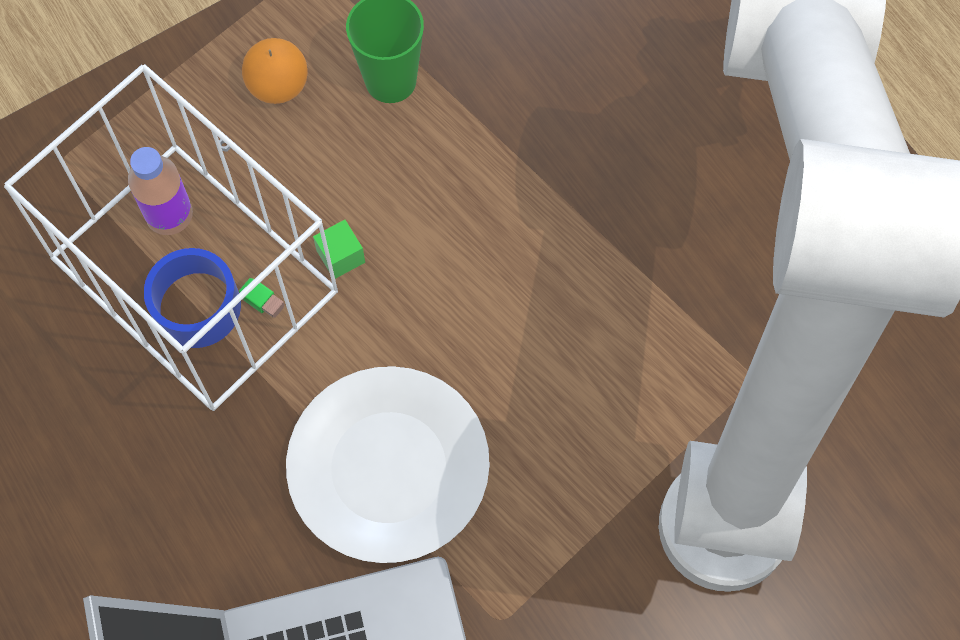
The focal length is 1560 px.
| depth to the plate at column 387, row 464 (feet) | 5.1 |
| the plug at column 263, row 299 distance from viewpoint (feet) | 5.3 |
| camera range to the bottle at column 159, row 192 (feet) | 5.2 |
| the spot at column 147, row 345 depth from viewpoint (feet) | 5.3 |
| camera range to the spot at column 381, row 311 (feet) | 5.3 |
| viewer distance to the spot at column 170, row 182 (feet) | 5.2 |
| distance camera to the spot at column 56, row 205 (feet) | 5.5 |
